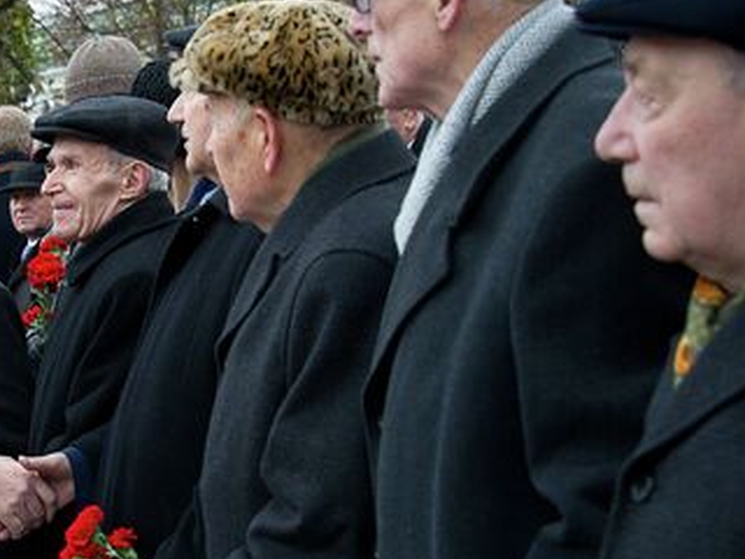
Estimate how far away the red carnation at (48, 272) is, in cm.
491.0
